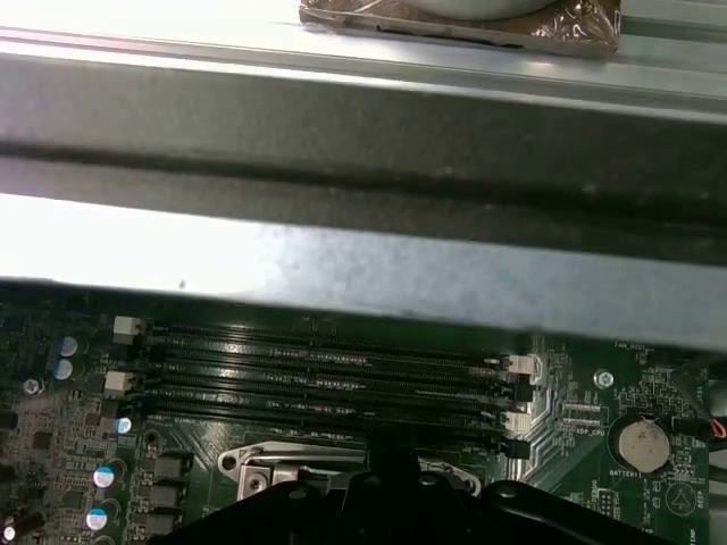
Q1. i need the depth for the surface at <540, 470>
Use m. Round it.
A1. about 0.18 m

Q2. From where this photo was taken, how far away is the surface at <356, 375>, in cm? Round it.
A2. about 18 cm

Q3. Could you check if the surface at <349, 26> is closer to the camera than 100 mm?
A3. no

